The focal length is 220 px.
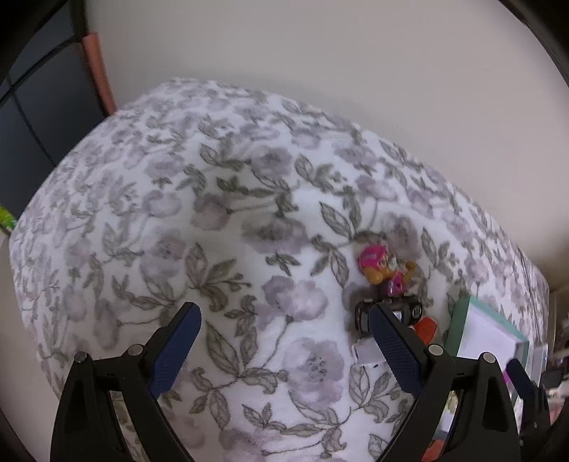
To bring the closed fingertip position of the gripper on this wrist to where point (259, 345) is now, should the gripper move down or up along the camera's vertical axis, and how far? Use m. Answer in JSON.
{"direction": "down", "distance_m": 0.064}

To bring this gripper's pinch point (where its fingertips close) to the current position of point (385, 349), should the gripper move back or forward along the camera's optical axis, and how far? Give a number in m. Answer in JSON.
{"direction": "back", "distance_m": 0.041}

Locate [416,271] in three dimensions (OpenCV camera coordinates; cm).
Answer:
(16.8, 3.4, 23.9)

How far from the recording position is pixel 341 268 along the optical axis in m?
0.236

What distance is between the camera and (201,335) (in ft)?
0.640

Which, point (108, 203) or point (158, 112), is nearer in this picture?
point (108, 203)

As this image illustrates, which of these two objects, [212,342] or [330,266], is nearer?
[212,342]

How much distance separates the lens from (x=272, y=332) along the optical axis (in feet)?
0.665

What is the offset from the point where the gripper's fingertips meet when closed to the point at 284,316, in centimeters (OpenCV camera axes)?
(0.1, 3.7, 8.0)

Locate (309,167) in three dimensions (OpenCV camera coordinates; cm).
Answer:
(3.8, -11.1, 30.0)

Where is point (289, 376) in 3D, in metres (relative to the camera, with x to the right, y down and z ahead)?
(0.006, 0.128, 0.184)

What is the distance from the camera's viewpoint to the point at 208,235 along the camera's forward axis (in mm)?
244

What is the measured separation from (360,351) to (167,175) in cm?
34.2

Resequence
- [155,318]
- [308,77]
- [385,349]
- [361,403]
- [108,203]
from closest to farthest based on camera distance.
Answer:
[385,349], [361,403], [155,318], [108,203], [308,77]

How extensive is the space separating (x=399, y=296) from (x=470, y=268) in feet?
0.575

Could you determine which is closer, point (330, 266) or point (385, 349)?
point (385, 349)

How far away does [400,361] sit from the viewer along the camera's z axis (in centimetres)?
7.4

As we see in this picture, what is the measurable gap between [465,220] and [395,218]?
16.5 cm

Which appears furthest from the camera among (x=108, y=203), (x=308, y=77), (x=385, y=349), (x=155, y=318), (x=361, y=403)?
(x=308, y=77)

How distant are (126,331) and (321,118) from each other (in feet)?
1.501

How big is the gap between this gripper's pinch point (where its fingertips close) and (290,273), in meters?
0.101

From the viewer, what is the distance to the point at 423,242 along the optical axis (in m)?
0.258

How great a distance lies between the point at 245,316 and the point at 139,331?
0.405 ft

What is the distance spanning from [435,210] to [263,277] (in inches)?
11.19

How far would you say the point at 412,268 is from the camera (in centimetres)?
21.0

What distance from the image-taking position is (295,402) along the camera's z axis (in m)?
0.172

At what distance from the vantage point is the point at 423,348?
68 millimetres
